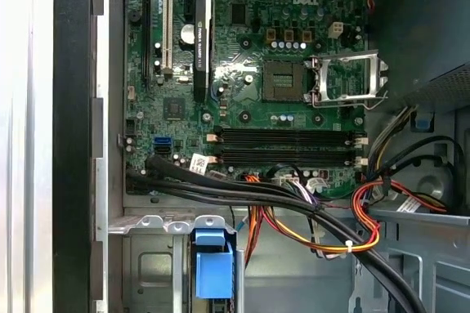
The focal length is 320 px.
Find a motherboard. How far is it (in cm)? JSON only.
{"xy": [221, 78], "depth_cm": 32.8}
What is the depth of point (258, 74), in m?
0.33
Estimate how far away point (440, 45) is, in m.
0.24
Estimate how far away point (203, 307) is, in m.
0.19
